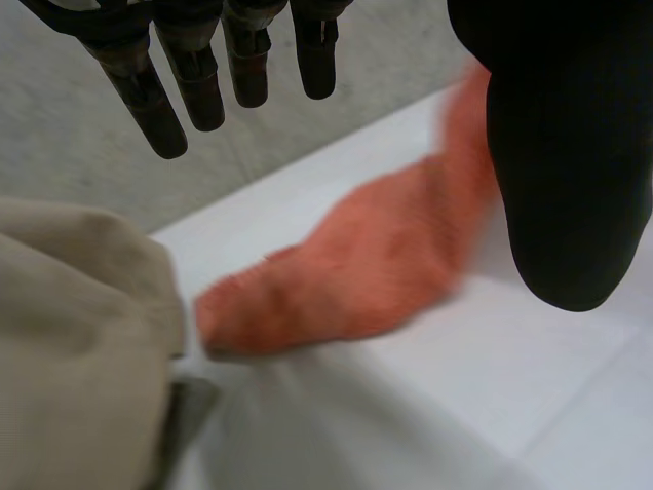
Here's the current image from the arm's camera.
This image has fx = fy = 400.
Question: Distance from camera: which is greater, the spot at (84, 130) or the spot at (413, 81)?
Answer: spot at (413, 81)

Question: Report the depth value at the spot at (132, 188). (in centimetres)
Answer: 55.7

Question: The spot at (380, 98) is how far from the camera? (in centimetres)
Answer: 72.1

Question: What's the distance from my viewpoint to the spot at (78, 132)? (in centimetres)
Answer: 50.9

Question: How far is the spot at (380, 98) to the spot at (84, 130)? (in centimetres)
Answer: 47.0

